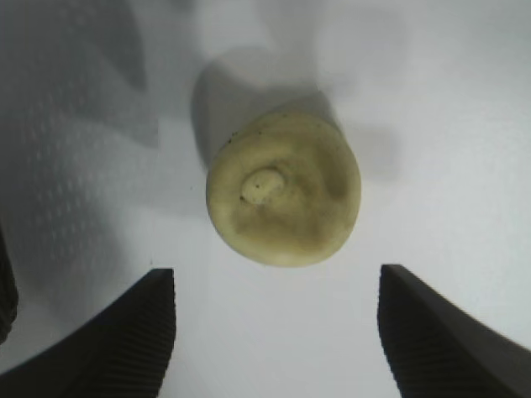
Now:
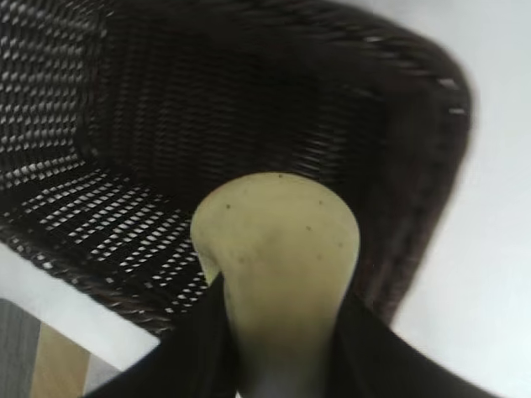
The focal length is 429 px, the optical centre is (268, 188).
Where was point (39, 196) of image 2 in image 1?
out of view
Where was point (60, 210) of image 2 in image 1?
out of view
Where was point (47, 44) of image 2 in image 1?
out of view
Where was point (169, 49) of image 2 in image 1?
out of view
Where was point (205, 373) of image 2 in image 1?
on the gripper
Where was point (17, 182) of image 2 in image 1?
out of view
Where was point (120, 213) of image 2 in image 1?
out of view
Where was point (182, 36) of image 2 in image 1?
out of view
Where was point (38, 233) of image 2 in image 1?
out of view
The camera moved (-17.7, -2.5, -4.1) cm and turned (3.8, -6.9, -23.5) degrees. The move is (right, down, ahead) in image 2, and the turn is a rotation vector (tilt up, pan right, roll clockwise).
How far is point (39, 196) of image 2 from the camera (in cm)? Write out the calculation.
In image 1: out of view, so can't triangulate
Estimated depth ~ 30.2 cm
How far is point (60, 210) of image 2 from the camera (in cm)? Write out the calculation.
In image 1: out of view, so can't triangulate
Estimated depth ~ 29.7 cm
